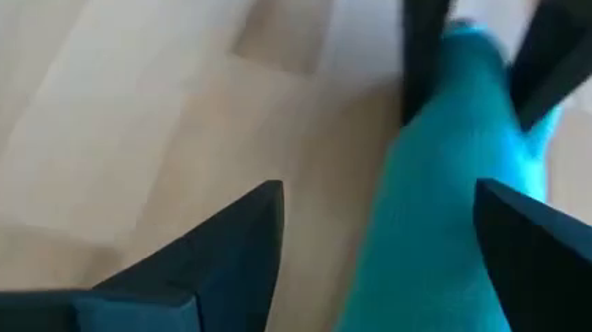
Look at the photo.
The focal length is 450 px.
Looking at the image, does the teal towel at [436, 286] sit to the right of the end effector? yes
